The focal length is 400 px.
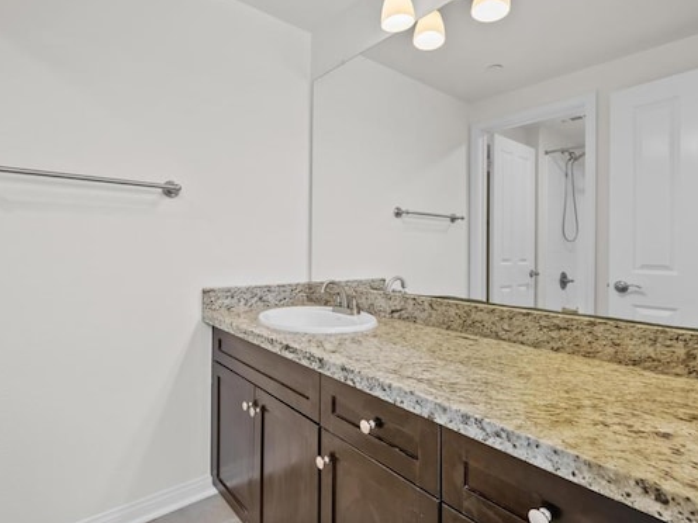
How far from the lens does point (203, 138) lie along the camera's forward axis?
171 centimetres

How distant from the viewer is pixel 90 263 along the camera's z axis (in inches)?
57.0

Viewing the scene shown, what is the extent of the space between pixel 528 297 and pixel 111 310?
1.47 m

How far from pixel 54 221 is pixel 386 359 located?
124cm

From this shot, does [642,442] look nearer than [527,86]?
Yes

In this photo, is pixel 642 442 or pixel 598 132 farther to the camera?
pixel 598 132

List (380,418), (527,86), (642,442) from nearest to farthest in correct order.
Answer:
(642,442) → (380,418) → (527,86)

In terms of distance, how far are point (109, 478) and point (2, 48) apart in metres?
1.57

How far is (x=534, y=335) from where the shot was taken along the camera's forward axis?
3.97 ft

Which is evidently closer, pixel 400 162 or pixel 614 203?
pixel 614 203

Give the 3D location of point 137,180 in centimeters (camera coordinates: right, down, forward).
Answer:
(-83, -32, 153)

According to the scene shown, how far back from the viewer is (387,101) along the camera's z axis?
5.68 ft

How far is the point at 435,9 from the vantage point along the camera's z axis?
1.49 meters

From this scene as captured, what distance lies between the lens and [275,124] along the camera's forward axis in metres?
1.94

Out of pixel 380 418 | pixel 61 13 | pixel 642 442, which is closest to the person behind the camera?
pixel 642 442

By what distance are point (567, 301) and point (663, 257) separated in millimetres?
257

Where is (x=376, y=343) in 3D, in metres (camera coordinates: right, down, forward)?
(0.08, 0.25, 1.23)

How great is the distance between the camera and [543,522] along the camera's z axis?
0.63 m

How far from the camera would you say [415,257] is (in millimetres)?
1603

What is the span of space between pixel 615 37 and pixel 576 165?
1.03ft

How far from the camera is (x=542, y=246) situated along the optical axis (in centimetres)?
113

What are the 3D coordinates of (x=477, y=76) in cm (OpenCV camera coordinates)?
(42, -61, 131)

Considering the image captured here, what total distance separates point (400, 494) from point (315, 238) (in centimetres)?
135
